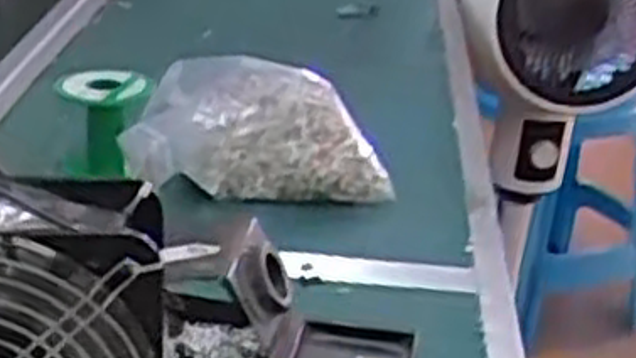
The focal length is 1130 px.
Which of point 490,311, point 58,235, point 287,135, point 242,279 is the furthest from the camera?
point 287,135

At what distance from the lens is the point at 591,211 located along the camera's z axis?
2393mm

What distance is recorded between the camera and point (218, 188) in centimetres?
79.1

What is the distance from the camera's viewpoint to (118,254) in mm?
412

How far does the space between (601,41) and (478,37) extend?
0.186 meters

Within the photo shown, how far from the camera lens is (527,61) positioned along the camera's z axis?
1503 millimetres

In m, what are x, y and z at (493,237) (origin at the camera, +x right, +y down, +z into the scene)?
(0.116, 0.039, 0.764)

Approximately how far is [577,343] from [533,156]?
55.5 cm

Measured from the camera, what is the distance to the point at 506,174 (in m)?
1.597

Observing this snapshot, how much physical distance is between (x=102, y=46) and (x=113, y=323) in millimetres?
927

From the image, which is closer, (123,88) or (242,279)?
(242,279)

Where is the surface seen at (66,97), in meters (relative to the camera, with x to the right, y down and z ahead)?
(-0.170, -0.056, 0.761)

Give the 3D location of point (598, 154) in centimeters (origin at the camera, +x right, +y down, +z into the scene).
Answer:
(52.4, -4.4, 218.5)

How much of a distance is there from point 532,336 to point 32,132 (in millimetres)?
1340

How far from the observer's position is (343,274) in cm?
69.9

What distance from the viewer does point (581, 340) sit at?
197.9cm

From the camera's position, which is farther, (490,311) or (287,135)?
(287,135)

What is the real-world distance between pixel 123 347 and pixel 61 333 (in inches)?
0.98

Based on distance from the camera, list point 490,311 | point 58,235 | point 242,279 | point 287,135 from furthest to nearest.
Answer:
1. point 287,135
2. point 490,311
3. point 242,279
4. point 58,235

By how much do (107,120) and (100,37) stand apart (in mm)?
545

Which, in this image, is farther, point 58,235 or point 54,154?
point 54,154

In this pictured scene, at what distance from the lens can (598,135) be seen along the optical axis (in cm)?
213.6

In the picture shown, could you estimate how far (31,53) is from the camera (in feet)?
4.098
